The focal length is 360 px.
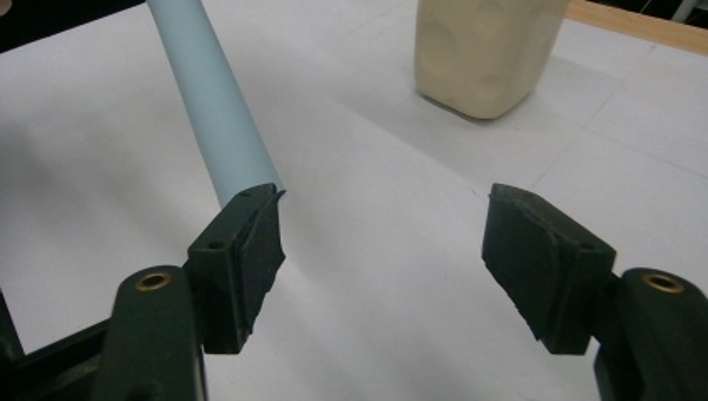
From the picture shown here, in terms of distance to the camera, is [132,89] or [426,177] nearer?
[426,177]

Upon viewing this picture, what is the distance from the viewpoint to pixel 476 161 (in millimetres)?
248

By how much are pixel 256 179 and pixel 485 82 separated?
0.17 m

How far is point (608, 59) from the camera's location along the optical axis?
31.3 cm

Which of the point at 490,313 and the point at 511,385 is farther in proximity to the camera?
the point at 490,313

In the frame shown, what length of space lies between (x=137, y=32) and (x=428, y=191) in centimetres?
37.8

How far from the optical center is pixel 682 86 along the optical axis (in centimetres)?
28.5

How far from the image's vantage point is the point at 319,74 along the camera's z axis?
328 millimetres

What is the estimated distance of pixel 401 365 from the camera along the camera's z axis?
171 mm

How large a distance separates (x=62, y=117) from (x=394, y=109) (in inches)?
11.25

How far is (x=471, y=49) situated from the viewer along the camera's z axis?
22.8 cm

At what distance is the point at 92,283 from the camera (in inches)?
8.24

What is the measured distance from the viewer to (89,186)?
10.16 inches

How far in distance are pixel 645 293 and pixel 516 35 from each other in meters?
0.20

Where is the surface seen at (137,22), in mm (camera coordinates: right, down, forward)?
(-249, -205, 416)

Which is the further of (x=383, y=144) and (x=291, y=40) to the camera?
(x=291, y=40)

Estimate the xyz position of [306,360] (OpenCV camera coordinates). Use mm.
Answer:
(-23, 78, 176)
